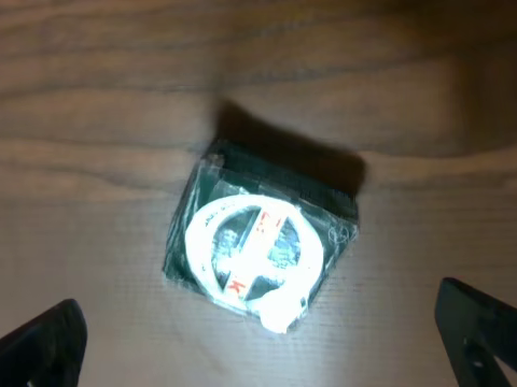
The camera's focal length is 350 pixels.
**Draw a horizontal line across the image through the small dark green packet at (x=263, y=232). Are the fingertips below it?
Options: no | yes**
yes

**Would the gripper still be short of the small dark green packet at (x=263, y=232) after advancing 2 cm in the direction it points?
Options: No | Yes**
Yes

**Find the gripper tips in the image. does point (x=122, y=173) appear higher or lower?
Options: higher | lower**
higher

